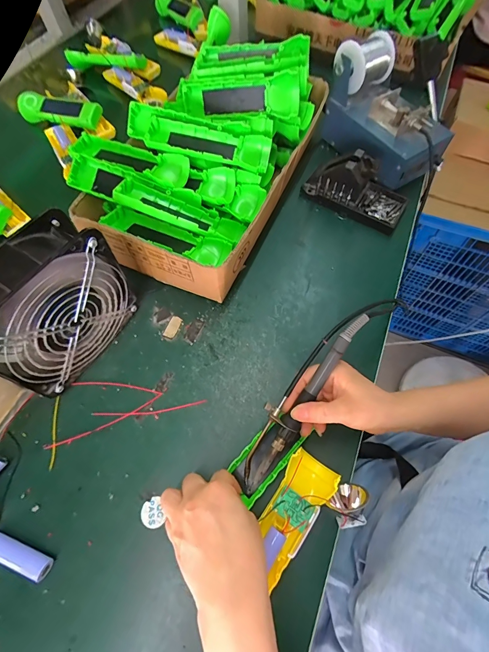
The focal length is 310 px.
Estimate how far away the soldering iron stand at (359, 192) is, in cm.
48.9
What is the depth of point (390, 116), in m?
0.453
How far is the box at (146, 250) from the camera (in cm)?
46.3
